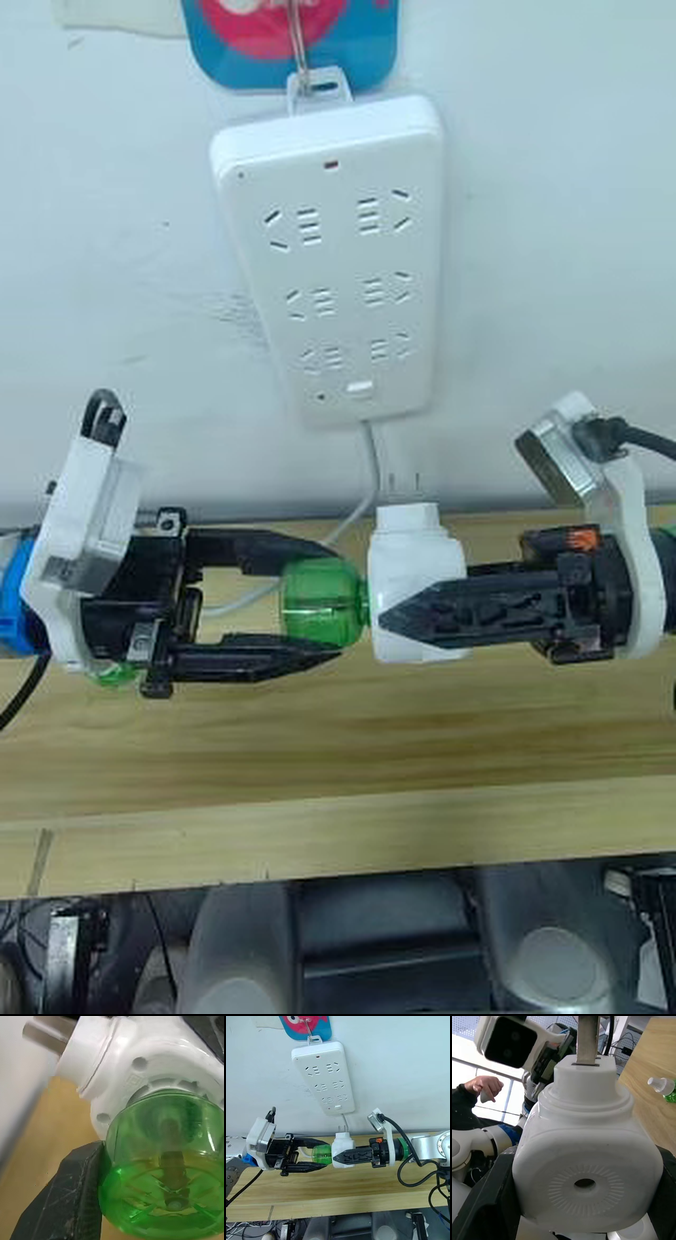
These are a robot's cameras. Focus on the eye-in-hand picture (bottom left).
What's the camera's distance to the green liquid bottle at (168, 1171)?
7.8 centimeters
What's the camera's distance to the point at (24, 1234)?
6.2 centimeters
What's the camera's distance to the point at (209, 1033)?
11.0 centimeters
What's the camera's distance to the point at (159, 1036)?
10.3 centimeters
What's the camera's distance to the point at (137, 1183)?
8.1 centimeters
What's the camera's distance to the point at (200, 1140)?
7.9 centimeters
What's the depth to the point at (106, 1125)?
12.0 centimeters
